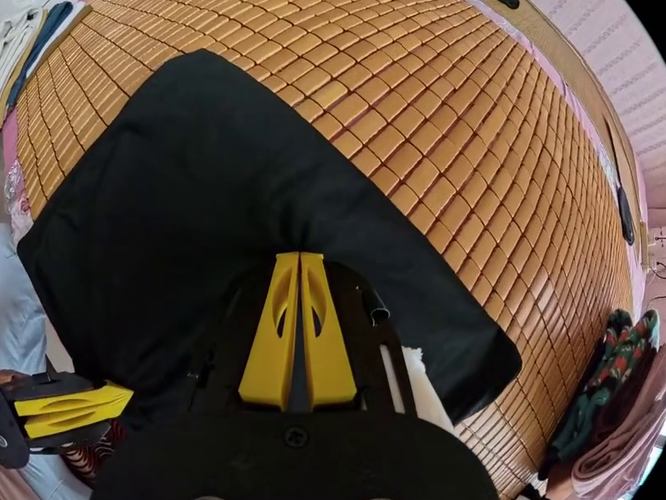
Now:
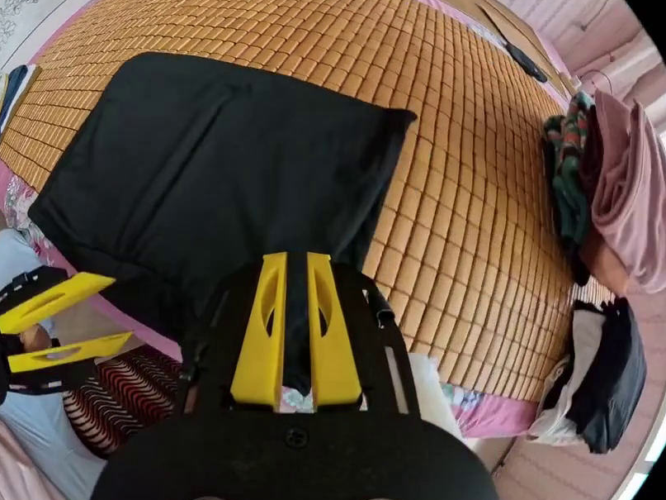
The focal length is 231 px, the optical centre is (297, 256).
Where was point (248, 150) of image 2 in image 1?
hidden
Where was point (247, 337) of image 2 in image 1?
moved
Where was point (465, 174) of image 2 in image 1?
[522, 396]
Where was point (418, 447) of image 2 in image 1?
on the gripper
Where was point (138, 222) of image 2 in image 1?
[157, 371]
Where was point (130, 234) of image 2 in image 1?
[146, 377]
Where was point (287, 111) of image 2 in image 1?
[400, 294]
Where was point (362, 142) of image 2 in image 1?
[459, 365]
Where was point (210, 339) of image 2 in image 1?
on the gripper
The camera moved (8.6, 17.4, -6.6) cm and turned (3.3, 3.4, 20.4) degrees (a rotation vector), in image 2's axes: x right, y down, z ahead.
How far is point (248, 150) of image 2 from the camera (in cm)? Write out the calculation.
In image 1: hidden, so can't triangulate
Estimated depth ≈ 22.3 cm
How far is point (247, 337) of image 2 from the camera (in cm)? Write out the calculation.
In image 1: it moved, so can't triangulate
Estimated depth ≈ 7.4 cm
